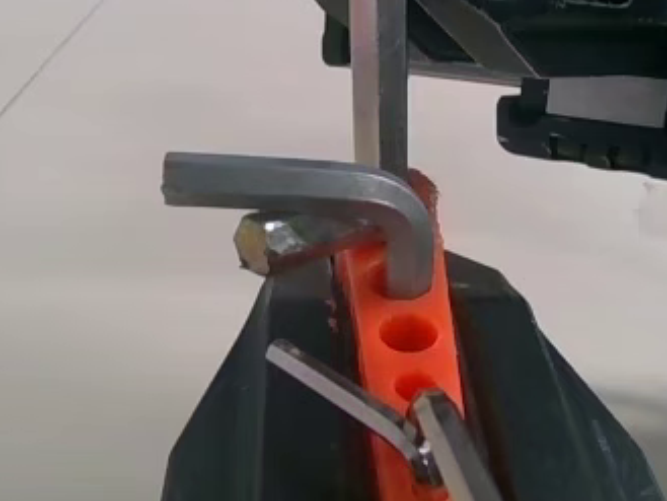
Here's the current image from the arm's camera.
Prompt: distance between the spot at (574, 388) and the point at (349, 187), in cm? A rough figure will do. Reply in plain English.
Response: 3 cm

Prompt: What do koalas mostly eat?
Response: Koalas mostly eat eucalyptus leaves.

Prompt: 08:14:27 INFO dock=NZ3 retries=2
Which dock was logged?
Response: The logged dock is NZ3.

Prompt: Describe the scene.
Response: An orange holder with several metal hex keys in it sits between the dark jaws of a gripper. Behind it is a plain, pale surface. More dark parts show at the upper right.

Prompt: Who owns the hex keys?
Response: Can't tell from the photo.

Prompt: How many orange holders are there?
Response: Just one.

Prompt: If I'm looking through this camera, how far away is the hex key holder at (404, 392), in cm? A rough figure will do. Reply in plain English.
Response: Roughly 7 cm.

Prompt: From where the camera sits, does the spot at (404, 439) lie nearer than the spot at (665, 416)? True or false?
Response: true

